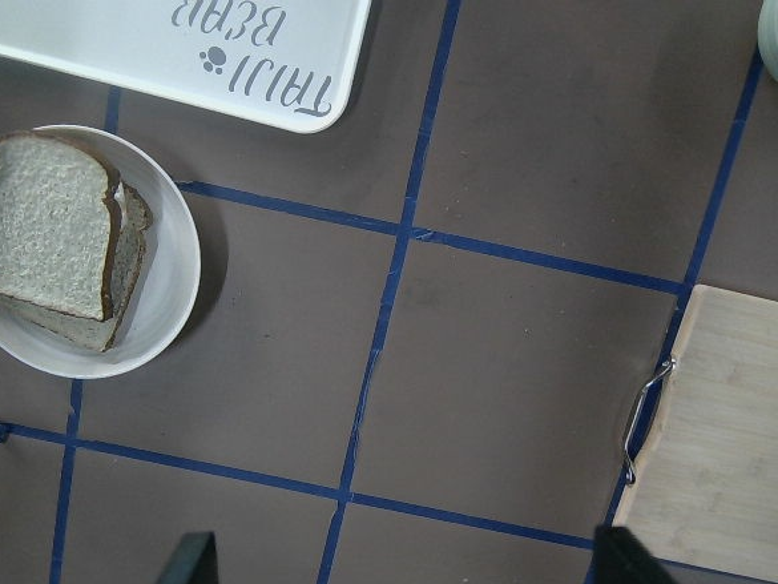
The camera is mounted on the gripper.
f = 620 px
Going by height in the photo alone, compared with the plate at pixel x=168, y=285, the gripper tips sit lower.
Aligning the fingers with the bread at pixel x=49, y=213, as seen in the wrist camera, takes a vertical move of 102 millimetres up.
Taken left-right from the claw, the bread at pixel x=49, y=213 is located 238 millimetres to the left.
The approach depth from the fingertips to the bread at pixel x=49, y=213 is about 309 millimetres.
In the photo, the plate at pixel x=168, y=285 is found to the left of the gripper.
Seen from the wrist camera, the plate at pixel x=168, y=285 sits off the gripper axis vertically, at 47 millimetres up.
